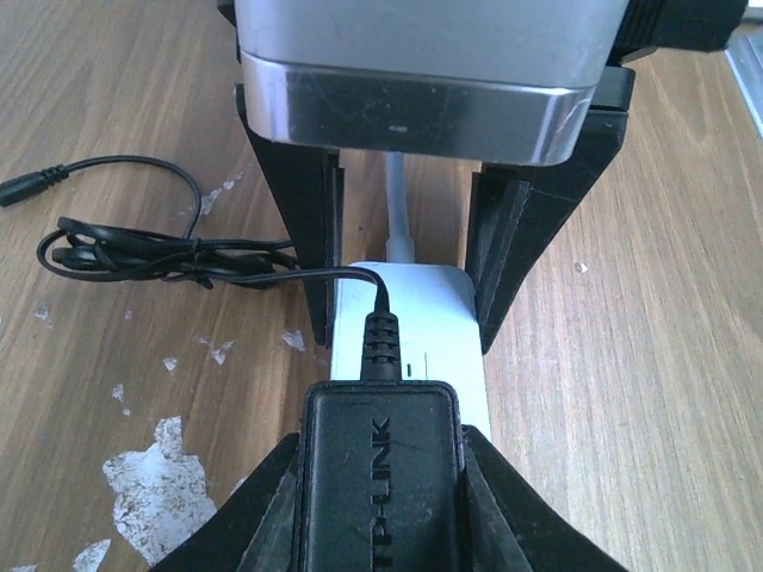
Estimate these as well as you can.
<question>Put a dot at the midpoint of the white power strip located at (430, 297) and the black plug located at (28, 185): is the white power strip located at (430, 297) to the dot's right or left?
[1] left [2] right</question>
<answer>[2]</answer>
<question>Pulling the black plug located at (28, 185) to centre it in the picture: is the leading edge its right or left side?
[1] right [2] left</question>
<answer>[1]</answer>
